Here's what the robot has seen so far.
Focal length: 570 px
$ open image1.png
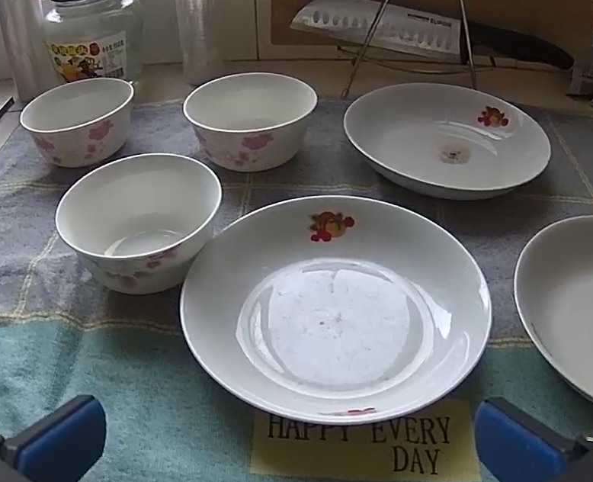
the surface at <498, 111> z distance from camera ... 51.8 cm.
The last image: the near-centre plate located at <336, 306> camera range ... 35.8 cm.
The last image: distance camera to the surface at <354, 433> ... 29.4 cm.
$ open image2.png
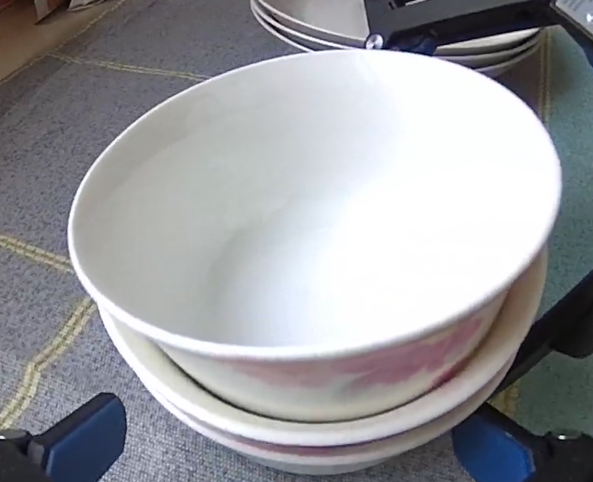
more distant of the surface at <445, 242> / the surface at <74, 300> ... The surface at <74, 300>.
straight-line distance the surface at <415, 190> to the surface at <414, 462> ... 8.4 cm.
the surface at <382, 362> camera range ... 8.8 cm.
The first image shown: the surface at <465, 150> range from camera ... 49.7 cm.
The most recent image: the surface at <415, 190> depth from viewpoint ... 15.1 cm.
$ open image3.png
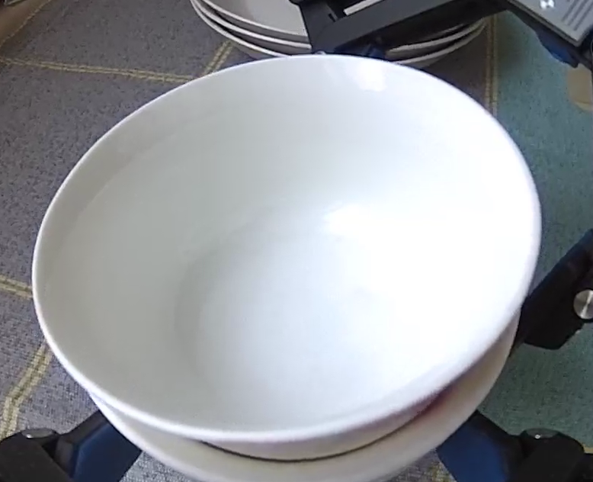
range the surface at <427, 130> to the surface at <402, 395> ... 7.5 cm.
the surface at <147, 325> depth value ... 13.2 cm.
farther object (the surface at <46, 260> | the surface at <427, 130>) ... The surface at <427, 130>.
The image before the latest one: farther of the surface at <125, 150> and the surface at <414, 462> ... The surface at <414, 462>.
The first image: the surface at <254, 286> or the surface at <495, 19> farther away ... The surface at <495, 19>.
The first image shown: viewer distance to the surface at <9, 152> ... 52.6 cm.
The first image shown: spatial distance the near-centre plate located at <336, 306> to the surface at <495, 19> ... 38.3 cm.
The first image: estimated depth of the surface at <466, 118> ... 53.0 cm.
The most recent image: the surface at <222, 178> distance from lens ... 15.5 cm.
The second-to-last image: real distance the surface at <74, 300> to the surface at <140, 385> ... 5.0 cm.
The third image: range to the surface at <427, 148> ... 13.7 cm.
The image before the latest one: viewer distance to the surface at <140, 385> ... 18.5 cm.
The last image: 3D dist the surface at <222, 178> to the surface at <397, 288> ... 5.6 cm.
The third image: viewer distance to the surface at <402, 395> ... 8.3 cm.
